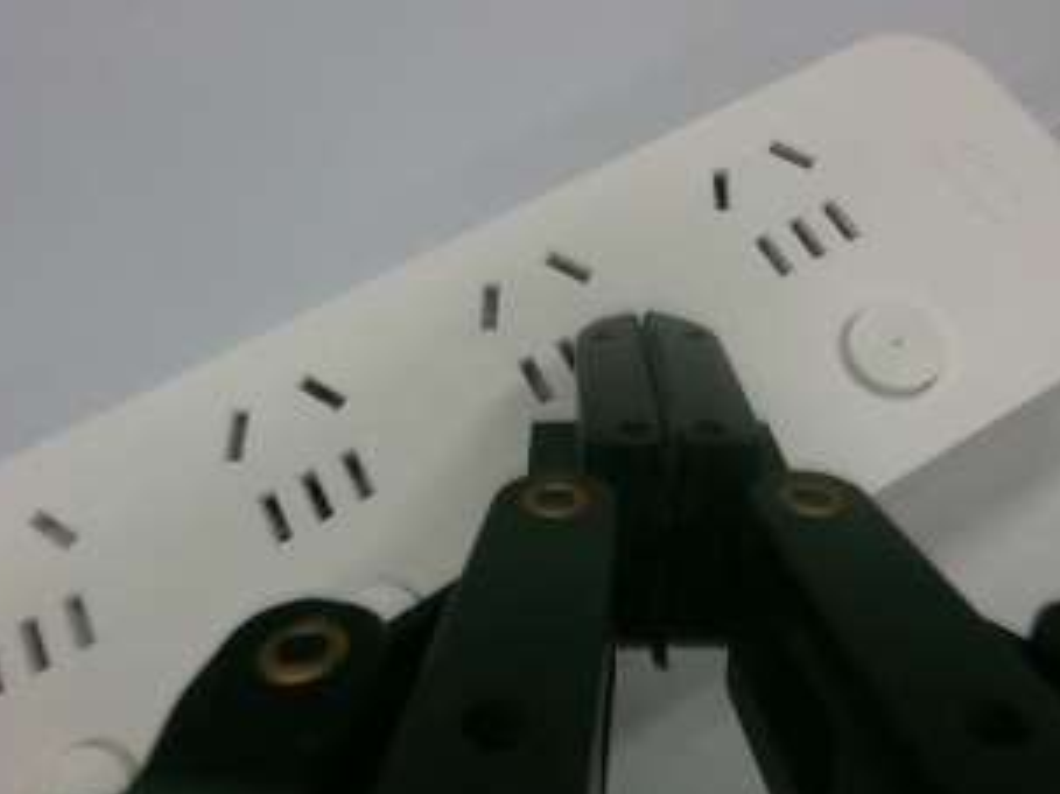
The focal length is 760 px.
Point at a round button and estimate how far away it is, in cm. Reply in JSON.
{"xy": [893, 341], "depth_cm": 11.4}
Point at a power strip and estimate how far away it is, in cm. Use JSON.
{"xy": [862, 222], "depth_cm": 12.3}
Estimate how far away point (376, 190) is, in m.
0.165
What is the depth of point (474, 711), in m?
0.054
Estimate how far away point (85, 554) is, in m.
0.108
